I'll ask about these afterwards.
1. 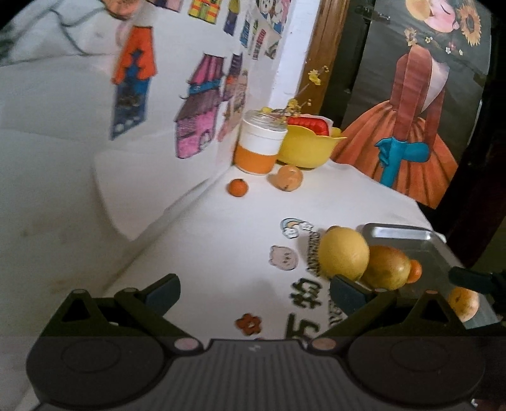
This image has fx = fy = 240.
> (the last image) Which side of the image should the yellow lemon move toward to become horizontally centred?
left
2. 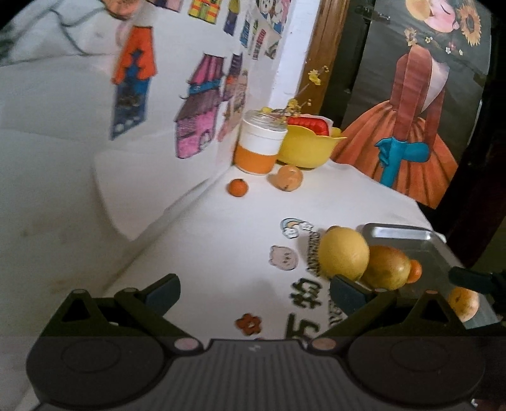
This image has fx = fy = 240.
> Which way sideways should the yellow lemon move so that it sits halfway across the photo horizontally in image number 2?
left
